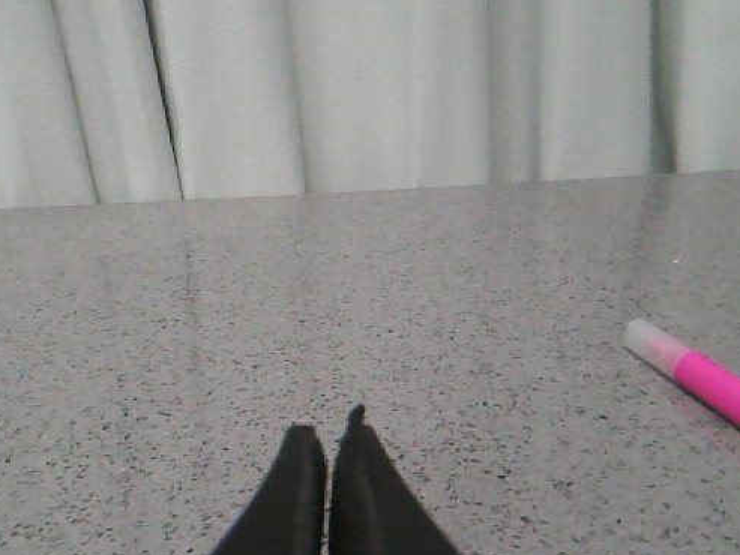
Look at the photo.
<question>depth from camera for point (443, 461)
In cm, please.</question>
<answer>It's roughly 28 centimetres from the lens.</answer>
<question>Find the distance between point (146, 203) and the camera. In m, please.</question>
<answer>Estimated at 0.61 metres.</answer>
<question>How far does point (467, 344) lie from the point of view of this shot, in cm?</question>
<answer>36 centimetres, roughly.</answer>
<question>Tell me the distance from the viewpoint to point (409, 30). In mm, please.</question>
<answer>Roughly 573 millimetres from the viewpoint.</answer>
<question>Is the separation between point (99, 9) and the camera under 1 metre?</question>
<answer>yep</answer>
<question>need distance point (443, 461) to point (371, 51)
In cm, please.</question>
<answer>About 40 centimetres.</answer>
